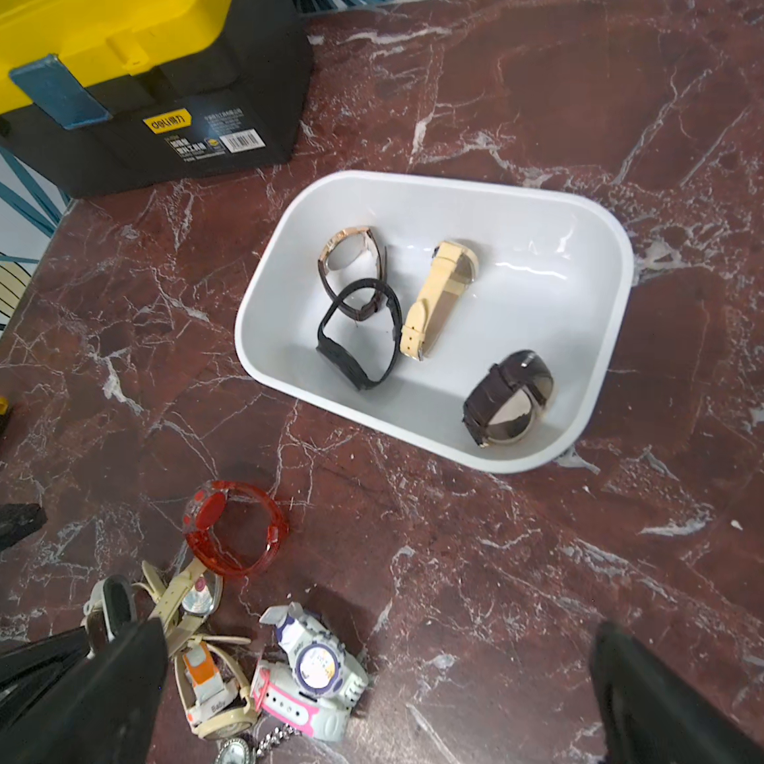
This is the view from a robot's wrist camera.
which direction does the dark brown watch at (507, 396) need to go to line up with the gripper, right or left as seen in the picture? left
Camera-relative depth: does the gold-cased watch at (350, 251) move closer or farther to get to the dark brown watch at (507, 396)? closer
Tell me if the gripper is on the right or left side of the gold-cased watch at (350, 251) as shown in the photo. right
Would moving the gripper ahead by 10 cm leave its fingertips short of the cream watch at (440, 301)? (Y/N) Y
